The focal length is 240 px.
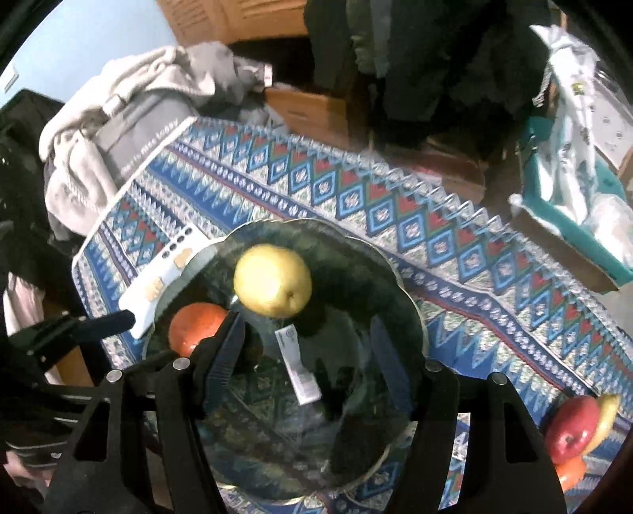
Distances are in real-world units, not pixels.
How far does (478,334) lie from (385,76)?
1.413 feet

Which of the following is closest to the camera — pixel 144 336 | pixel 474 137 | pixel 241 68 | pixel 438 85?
pixel 144 336

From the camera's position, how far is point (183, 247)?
0.934 ft

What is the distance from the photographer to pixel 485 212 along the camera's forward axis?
207mm

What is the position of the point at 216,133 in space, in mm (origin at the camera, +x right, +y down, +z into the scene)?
(-145, -198, 341)

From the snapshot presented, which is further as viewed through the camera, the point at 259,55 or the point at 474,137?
the point at 259,55

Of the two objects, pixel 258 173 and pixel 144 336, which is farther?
pixel 258 173

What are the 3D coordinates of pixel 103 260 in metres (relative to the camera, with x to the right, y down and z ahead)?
(-0.346, 0.008, 0.310)

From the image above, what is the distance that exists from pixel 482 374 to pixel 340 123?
27.55 inches

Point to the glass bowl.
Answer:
(397, 285)

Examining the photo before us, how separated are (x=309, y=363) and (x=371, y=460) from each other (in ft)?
0.344

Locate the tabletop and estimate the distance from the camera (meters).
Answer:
(495, 253), 0.183 meters

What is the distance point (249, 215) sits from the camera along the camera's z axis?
0.293 metres

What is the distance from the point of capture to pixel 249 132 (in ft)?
1.088

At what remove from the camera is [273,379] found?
0.204 meters

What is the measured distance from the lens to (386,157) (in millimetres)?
624

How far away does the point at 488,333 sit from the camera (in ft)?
0.508

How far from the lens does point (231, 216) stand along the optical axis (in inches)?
11.78

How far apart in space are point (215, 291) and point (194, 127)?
0.327m

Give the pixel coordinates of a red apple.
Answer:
(572, 429)
